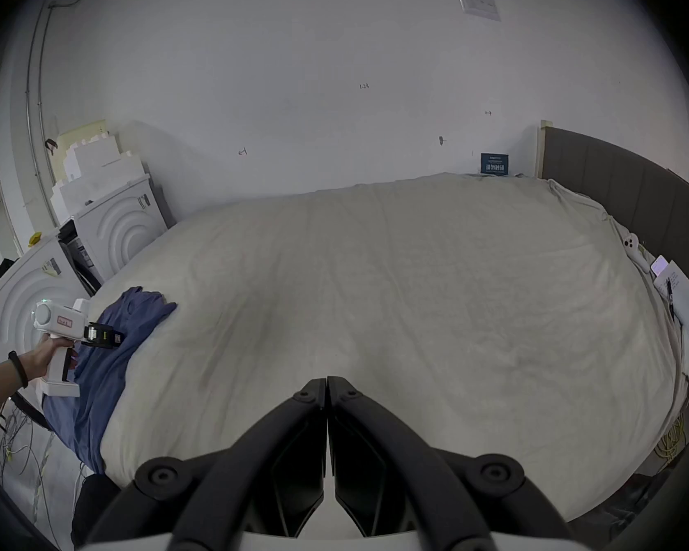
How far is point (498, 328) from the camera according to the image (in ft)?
0.99

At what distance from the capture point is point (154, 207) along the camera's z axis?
1.02 meters

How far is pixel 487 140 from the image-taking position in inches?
36.29

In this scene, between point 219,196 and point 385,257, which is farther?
point 219,196

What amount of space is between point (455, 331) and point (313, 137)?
40.85 inches

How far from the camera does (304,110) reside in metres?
0.90

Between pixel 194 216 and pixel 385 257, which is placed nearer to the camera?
pixel 385 257

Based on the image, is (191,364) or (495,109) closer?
(191,364)

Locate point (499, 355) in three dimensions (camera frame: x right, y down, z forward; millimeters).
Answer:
(218, 109, 269)

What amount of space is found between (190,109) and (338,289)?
1.28m

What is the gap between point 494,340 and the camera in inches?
11.41

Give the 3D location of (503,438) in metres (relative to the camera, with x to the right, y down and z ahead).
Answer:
(0.184, 0.183, 0.182)

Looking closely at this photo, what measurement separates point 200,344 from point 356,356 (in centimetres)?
27.3

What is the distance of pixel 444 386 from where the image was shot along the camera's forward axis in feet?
0.83

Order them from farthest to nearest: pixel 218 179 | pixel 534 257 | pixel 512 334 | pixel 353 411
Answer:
pixel 218 179 → pixel 534 257 → pixel 512 334 → pixel 353 411

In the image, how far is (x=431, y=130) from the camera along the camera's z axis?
36.72 inches

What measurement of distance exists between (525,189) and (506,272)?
0.67m

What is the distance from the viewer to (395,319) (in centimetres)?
35.1

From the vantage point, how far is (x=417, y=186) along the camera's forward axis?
88.4cm

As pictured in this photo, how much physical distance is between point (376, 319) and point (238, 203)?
1033mm

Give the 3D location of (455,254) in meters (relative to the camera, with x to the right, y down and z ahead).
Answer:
(0.236, -0.045, 0.462)

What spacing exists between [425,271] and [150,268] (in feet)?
2.78

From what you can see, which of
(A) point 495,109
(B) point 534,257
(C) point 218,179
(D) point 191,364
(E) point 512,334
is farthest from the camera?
(C) point 218,179
